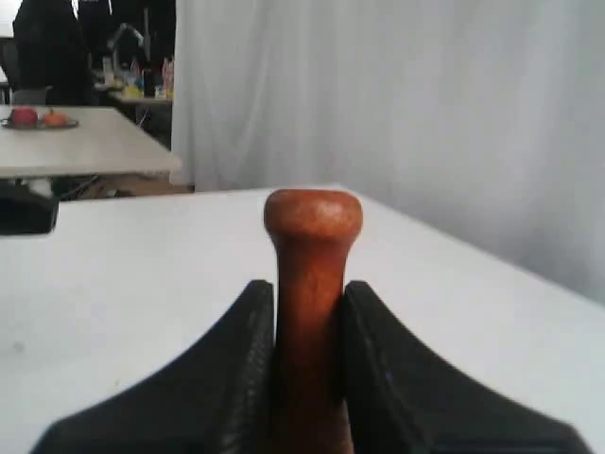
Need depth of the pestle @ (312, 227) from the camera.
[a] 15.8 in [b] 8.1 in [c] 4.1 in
[c]
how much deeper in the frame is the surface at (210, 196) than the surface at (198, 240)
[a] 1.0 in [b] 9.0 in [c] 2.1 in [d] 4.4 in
[b]
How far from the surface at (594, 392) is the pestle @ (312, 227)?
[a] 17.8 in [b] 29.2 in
[a]
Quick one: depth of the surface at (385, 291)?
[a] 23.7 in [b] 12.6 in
[a]
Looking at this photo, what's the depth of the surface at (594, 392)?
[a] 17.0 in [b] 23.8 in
[a]
